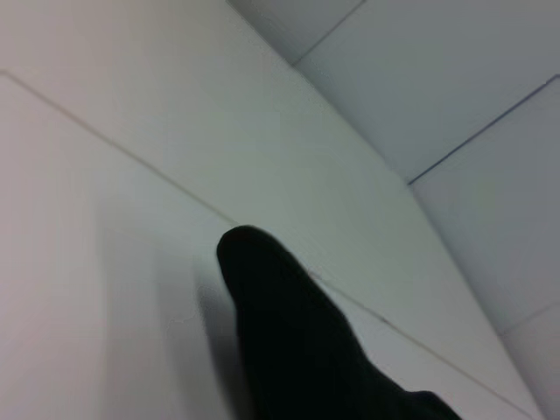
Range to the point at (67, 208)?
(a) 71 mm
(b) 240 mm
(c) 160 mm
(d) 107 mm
b

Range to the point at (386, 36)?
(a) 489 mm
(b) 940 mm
b

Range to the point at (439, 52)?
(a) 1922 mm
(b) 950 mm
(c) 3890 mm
b

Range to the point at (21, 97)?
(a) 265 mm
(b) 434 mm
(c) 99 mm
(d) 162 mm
a

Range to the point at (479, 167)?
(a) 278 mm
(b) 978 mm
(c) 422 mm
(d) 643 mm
b

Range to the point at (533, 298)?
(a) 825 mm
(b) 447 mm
a

